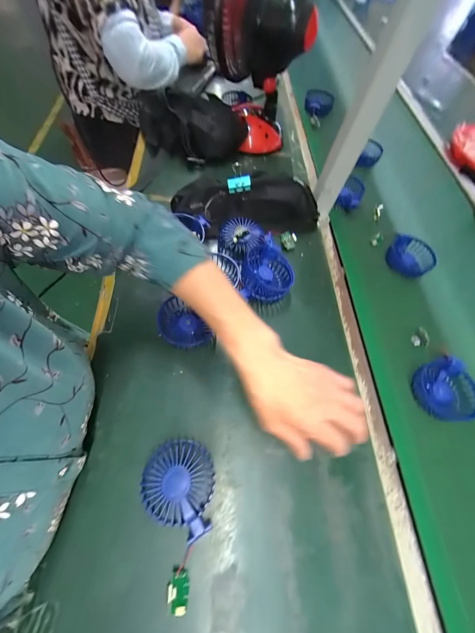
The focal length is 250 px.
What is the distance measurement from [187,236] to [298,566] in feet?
1.284

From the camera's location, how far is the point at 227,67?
59.8 centimetres

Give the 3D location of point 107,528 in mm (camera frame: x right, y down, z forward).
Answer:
(-150, 246, 291)

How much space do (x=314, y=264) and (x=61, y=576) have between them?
1.951 feet

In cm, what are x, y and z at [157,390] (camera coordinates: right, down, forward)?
(-11.5, 10.6, 36.0)

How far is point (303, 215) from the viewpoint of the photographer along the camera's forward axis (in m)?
0.492

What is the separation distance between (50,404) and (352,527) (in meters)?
0.366

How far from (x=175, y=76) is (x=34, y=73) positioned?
0.820 m

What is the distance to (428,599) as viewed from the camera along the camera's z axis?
0.286 meters

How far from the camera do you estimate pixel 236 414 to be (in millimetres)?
357

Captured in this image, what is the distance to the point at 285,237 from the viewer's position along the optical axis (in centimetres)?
48.2

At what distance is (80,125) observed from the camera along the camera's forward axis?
0.792 meters

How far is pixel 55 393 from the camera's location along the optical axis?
0.245 m

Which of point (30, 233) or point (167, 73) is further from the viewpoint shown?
point (167, 73)

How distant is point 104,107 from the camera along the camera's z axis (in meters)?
0.739

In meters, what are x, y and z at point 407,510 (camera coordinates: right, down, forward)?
(0.219, 0.249, 0.322)

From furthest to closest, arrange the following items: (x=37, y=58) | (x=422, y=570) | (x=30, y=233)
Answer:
1. (x=37, y=58)
2. (x=422, y=570)
3. (x=30, y=233)

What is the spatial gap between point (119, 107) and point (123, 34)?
0.162 meters

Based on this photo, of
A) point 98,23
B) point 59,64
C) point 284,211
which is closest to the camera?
point 284,211

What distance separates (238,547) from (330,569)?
106 mm

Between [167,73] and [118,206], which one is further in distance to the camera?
[167,73]

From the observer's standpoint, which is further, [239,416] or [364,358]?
[364,358]

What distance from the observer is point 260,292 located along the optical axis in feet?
1.335
